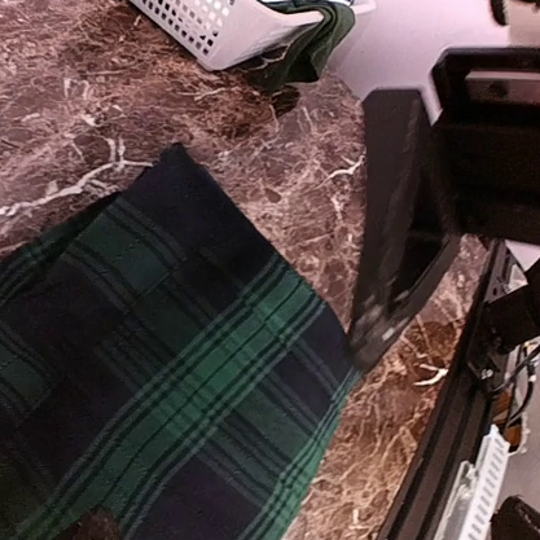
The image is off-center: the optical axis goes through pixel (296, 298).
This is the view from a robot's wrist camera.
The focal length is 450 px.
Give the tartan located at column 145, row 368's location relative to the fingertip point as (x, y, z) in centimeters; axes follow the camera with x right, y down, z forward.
[-6.8, -2.4, 9.2]
